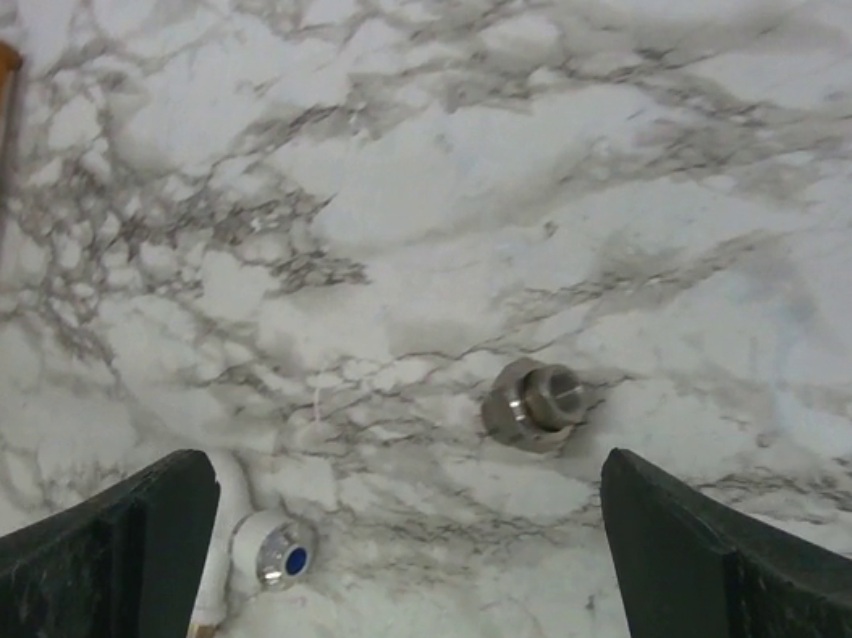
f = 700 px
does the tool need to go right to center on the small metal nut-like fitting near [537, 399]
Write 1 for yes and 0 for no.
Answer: 1
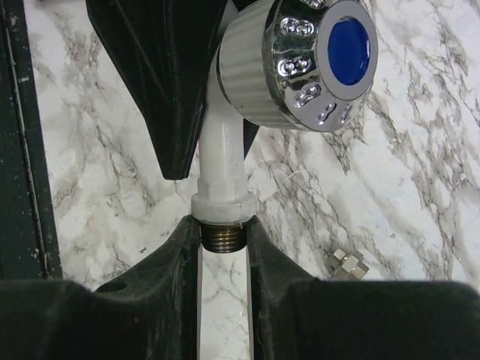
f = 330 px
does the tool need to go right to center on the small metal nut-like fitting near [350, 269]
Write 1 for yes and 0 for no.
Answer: 1
